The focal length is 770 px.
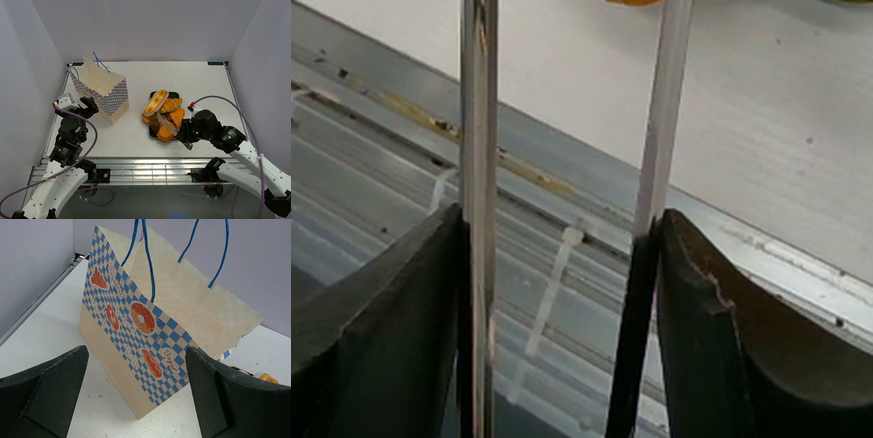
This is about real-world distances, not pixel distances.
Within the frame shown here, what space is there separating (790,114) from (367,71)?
0.205 metres

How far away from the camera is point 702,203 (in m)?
0.310

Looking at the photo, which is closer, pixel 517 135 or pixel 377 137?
pixel 517 135

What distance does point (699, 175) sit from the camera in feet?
0.997

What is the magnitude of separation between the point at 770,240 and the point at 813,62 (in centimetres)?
7.2

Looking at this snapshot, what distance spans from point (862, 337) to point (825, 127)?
3.32 inches

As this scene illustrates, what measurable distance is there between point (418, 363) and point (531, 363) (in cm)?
26.7

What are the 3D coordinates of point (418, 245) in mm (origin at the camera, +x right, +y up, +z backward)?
(-25, -4, -119)

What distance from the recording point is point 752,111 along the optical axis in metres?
0.286

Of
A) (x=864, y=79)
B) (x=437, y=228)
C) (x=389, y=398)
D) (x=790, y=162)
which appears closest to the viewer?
(x=389, y=398)

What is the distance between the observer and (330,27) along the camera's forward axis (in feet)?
1.217

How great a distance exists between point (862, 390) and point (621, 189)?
262mm

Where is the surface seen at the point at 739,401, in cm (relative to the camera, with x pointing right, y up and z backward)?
(1.4, -1.6, -6.8)

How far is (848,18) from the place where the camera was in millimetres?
261

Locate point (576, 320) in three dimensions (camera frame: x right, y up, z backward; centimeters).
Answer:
(-0.2, -4.5, -35.3)

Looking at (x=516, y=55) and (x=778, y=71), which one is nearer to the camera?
(x=778, y=71)

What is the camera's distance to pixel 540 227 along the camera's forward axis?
348 mm

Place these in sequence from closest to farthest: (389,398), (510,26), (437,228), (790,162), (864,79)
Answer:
(389,398) → (437,228) → (864,79) → (790,162) → (510,26)

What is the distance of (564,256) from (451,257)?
217mm

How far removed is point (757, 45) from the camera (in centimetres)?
27.8

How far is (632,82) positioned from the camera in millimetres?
304

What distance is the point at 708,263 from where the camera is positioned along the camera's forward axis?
0.371 feet
